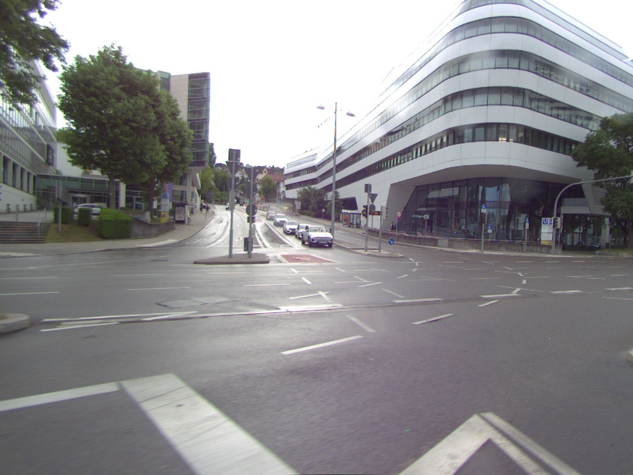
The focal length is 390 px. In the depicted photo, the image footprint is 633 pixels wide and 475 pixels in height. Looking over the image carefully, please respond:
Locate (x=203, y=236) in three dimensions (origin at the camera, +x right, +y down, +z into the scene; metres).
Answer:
(-10.63, -0.05, 37.54)

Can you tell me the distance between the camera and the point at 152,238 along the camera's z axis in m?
33.2

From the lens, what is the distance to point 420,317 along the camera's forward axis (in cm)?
781

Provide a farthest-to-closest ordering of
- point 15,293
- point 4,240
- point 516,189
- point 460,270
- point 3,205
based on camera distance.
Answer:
1. point 516,189
2. point 3,205
3. point 4,240
4. point 460,270
5. point 15,293

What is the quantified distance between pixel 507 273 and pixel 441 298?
26.1 feet

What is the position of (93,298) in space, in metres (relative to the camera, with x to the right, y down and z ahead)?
(-5.21, 1.38, 9.43)

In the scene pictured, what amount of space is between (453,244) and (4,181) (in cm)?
5308

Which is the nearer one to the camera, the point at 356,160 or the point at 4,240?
the point at 4,240

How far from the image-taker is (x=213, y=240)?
33614 millimetres

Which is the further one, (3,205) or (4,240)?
(3,205)

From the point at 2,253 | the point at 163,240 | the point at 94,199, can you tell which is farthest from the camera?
the point at 94,199

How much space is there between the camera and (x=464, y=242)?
3592cm

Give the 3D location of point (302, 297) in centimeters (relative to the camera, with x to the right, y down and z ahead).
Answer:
(-34, 146, 987)

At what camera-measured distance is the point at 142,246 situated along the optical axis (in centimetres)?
2821

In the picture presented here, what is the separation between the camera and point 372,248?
1116 inches

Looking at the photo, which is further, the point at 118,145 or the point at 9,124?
the point at 9,124

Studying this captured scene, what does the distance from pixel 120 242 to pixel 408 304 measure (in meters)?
24.9

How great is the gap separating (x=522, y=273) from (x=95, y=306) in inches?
630

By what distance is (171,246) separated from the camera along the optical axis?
2819cm

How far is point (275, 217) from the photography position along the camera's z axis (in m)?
58.5

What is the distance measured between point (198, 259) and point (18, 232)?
51.2ft

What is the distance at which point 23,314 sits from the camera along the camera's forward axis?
7.77 m

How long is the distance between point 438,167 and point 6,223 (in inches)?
1626
